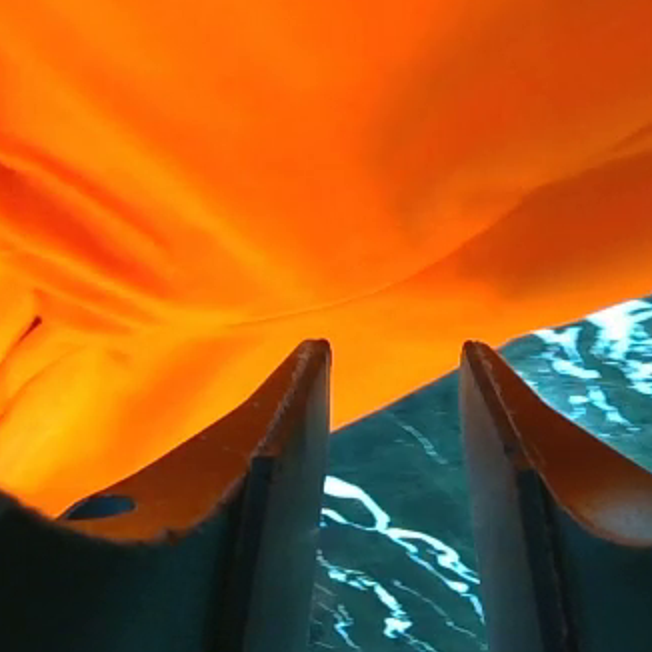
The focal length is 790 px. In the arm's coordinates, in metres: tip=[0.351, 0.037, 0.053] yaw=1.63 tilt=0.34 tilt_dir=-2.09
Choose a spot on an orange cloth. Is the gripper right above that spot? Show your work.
Orange cloth: pixel (201, 71)
Spot straight below the gripper: (422, 288)
Error right in the image: about -0.049 m
Error up in the image: about 0.039 m
Image right, in the arm's axes = (cos(yaw), sin(yaw)) = (cos(1.63), sin(1.63)) = (-0.059, 0.998)
Image up, in the arm's axes = (-sin(yaw), cos(yaw)) = (-0.998, -0.059)
Move = error right * image right + error up * image up = -0.049 * (-0.059, 0.998) + 0.039 * (-0.998, -0.059) = (-0.036, -0.051) m
Goal = tip + move = (0.351, 0.037) + (-0.036, -0.051) = (0.315, -0.014) m
Distance to move = sqrt((-0.036)^2 + (-0.051)^2) = 0.062 m
Lined up (within 0.02 m)? 0.062 >= 0.02, so no
